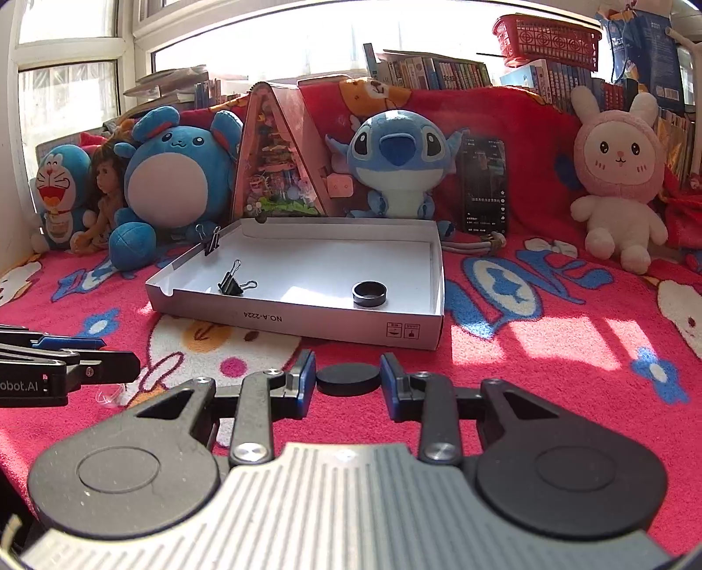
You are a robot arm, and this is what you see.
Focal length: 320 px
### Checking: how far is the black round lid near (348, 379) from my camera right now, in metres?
0.123 metres

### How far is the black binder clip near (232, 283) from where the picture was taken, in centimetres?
33.4 centimetres

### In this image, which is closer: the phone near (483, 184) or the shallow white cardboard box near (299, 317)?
the shallow white cardboard box

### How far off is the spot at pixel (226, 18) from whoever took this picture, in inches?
24.1 inches

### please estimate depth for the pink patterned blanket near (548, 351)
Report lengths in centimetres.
23.5 centimetres

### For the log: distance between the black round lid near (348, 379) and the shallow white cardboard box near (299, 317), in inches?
5.9 inches

